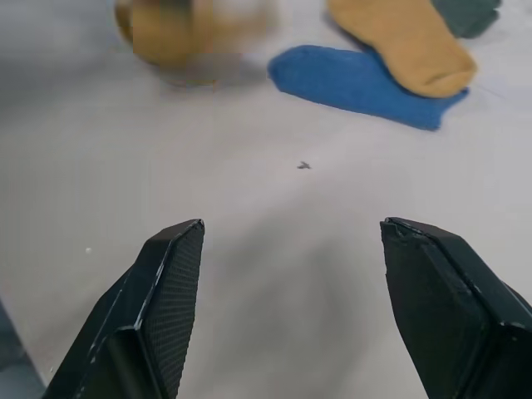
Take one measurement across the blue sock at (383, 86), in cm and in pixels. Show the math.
Real size ≈ 15.8 cm
Opposite edges: (273, 59), (453, 104)
Size in the image = √((453 - 273)² + (104 - 59)²) = 186 px
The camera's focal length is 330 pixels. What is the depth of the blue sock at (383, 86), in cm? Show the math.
Distance = focal length · real size / size in the image = 330 · 15.8 / 186 = 28.0 cm
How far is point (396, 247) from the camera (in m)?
0.09
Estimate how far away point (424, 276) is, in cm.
7.1
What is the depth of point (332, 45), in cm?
31.3
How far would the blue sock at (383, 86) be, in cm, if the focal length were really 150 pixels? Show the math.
Distance = focal length · real size / size in the image = 150 · 15.8 / 186 = 12.7 cm
